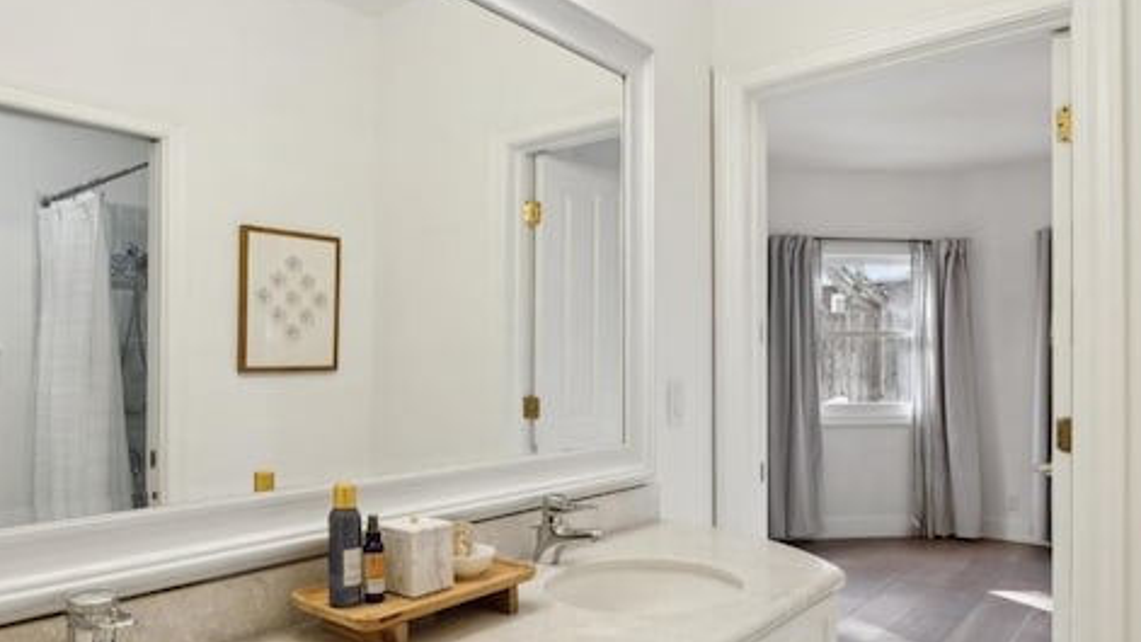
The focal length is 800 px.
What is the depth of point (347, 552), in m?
1.12
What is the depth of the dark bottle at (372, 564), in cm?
112.7
